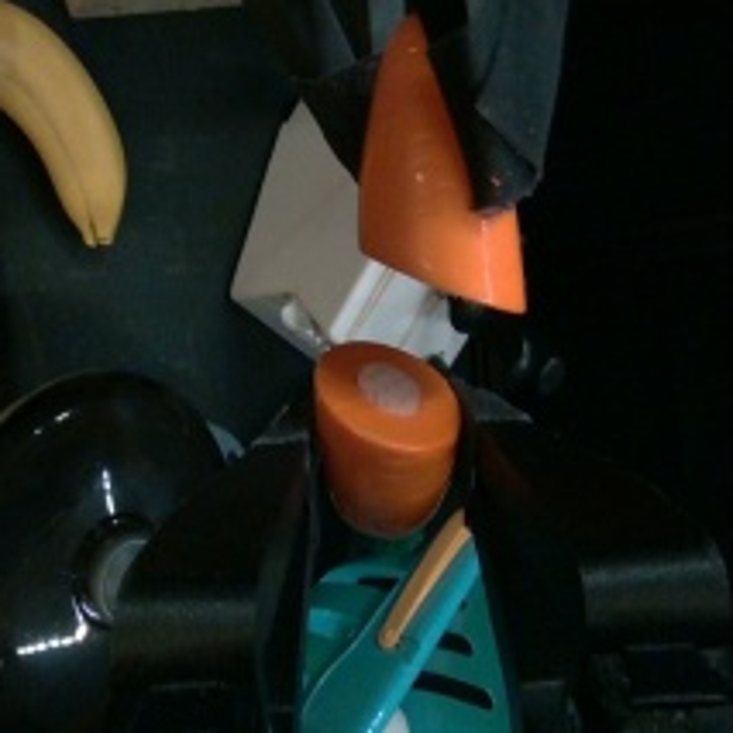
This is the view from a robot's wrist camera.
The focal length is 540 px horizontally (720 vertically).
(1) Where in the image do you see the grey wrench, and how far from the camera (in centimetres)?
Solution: I don't see a grey wrench.
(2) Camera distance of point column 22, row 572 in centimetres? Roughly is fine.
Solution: That's 19 cm.
